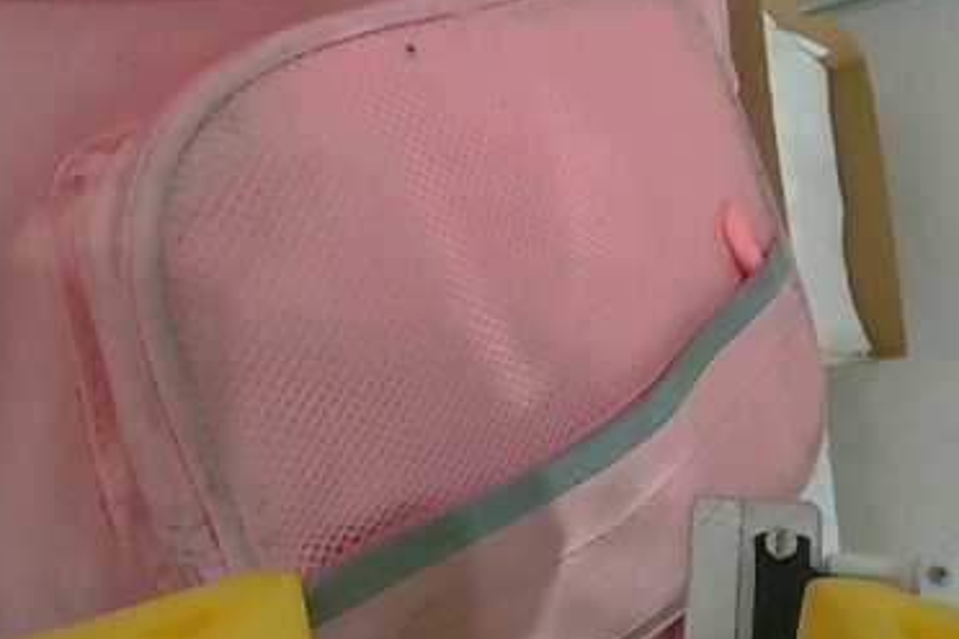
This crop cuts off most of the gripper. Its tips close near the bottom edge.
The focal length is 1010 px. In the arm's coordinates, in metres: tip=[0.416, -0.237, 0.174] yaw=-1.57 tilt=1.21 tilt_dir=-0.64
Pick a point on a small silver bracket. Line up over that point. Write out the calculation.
Small silver bracket: at (738, 617)
Going straight down, the gripper lands at: (31, 629)
Error right in the picture ~ 0.074 m
Error up in the picture ~ 0.004 m
Picture right, in the arm's axes = (cos(yaw), sin(yaw)) = (cos(-1.57), sin(-1.57)) = (0.001, -1.000)
Picture up, in the arm's axes = (-sin(yaw), cos(yaw)) = (1.000, 0.001)
Move = error right * picture right + error up * picture up = 0.074 * (0.001, -1.000) + 0.004 * (1.000, 0.001) = (0.004, -0.074) m
New position = tip + move = (0.416, -0.237) + (0.004, -0.074) = (0.420, -0.311) m
Length of the move = sqrt(0.004**2 + (-0.074)**2) = 0.074 m
Lined up before the move (within 0.02 m)? 0.074 >= 0.02, so no
